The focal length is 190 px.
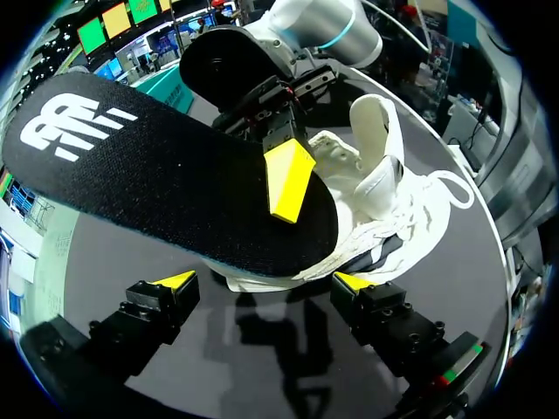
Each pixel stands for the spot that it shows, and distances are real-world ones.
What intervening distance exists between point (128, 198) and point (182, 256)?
201mm

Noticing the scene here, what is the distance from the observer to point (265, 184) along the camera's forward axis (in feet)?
0.307

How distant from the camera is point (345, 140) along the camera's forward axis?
0.294 meters

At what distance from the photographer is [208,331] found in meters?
0.166

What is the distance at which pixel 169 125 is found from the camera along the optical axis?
0.061 m

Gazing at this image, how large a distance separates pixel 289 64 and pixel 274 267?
22.0cm

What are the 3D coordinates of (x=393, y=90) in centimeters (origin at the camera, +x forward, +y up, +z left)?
(172.2, 160.2, -164.5)

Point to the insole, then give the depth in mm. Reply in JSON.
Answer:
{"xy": [166, 175], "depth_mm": 57}

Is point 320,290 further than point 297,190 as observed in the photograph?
Yes

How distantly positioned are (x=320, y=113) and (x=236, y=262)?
378mm

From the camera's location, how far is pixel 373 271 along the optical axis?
0.144 m

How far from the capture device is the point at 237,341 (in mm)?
159

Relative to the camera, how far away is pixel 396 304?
0.060 m

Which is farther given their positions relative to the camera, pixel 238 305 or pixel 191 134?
pixel 238 305

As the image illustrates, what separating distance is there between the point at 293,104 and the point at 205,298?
21.4 cm

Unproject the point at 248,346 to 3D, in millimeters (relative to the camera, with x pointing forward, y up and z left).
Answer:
(155, -147, 25)

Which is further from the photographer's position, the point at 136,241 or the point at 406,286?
the point at 136,241

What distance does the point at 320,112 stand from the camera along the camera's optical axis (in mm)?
352
